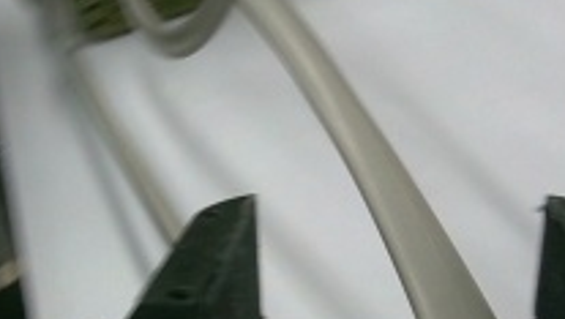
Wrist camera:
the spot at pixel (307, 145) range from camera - 0.33 metres
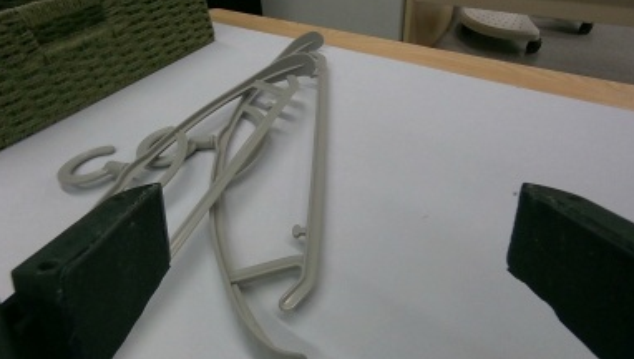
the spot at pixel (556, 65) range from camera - 1.56 metres
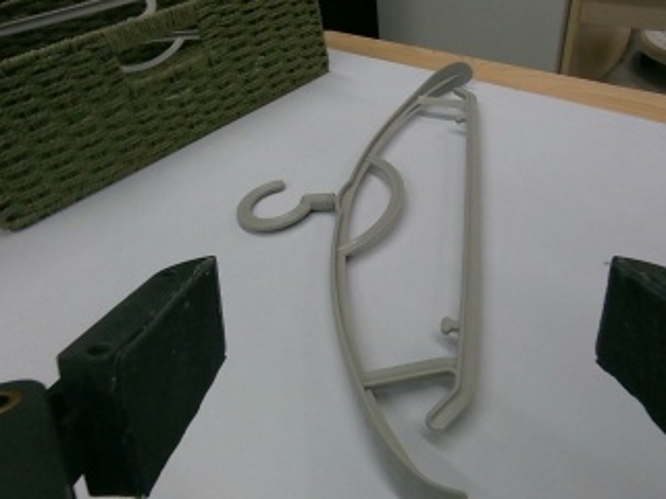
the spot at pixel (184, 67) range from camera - 0.44 metres
